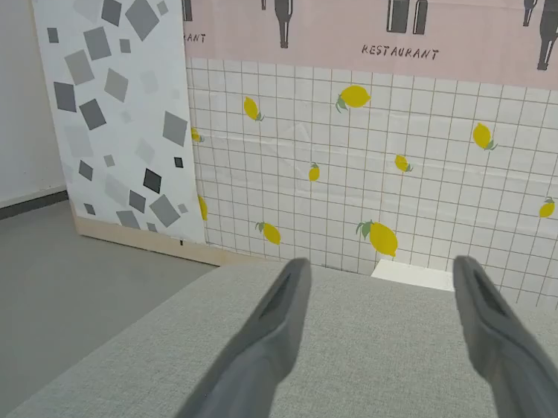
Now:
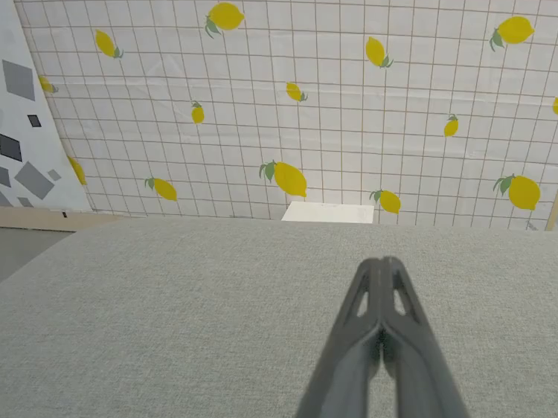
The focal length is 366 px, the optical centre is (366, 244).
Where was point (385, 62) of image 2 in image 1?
[490, 145]
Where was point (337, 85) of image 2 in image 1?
[441, 161]
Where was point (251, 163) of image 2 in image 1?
[351, 220]
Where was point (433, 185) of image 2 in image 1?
[522, 262]
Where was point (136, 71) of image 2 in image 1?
[271, 133]
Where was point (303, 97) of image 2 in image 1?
[409, 169]
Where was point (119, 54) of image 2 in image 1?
[260, 118]
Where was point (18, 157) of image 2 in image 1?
[157, 189]
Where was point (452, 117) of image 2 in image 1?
[549, 199]
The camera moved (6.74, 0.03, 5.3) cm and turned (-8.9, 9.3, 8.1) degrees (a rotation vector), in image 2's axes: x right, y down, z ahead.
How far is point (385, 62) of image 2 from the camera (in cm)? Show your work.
In image 1: (490, 145)
Lens distortion: small
Corrected for the turn = (490, 145) rotated by (8.9, -9.3, -8.1) degrees = (413, 73)
Shift in x = 413 - 385 = 28 px
Pixels from centre = 413 - 366 = 47 px
Depth = (focal length · move right - pixels from centre · move ahead) / shift = (366 · 6.74 - 47 · 5.3) / 28 = (2466.84 - 249.1) / 28 = 2217.74 / 28 = 79.2 cm
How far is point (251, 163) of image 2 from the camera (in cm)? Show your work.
In image 1: (351, 220)
Lens distortion: small
Corrected for the turn = (351, 220) rotated by (8.9, -9.3, -8.1) degrees = (282, 168)
Shift in x = 282 - 251 = 31 px
Pixels from centre = 282 - 366 = -84 px
Depth = (focal length · move right - pixels from centre · move ahead) / shift = (366 · 6.74 - (-84) · 5.3) / 31 = (2466.84 - (-445.2)) / 31 = 2912.04 / 31 = 93.9 cm
